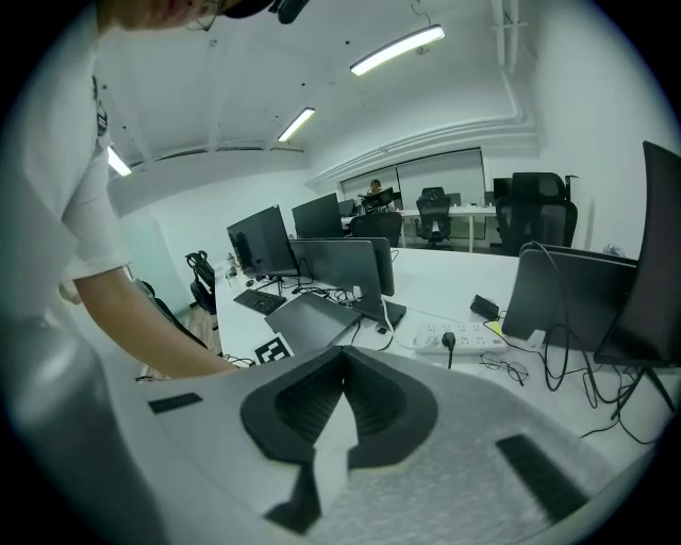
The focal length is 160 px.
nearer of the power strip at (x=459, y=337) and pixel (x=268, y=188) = power strip at (x=459, y=337)
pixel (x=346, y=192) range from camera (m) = 4.53
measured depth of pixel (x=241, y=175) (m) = 3.44
